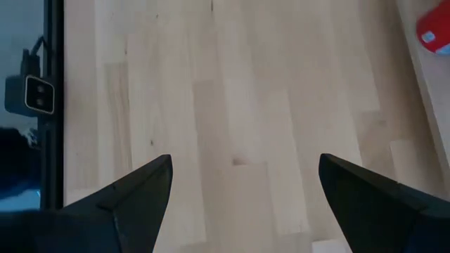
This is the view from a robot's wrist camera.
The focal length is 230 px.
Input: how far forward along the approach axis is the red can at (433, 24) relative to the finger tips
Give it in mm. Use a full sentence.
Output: The approach depth from the fingertips to the red can at (433, 24) is about 222 millimeters.
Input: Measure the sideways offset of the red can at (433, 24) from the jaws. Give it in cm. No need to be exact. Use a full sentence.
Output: Compared with the fingertips, the red can at (433, 24) sits off to the side by 25 centimeters right.
